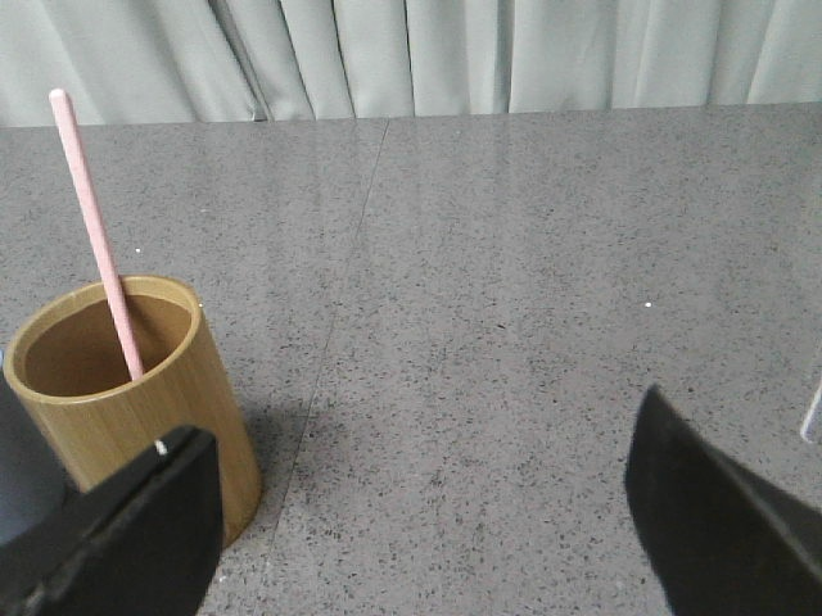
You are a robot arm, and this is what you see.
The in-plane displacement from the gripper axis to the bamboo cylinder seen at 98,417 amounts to 5.0 inches to the left and 2.5 inches down.
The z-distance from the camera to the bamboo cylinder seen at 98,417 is 9.9 inches.
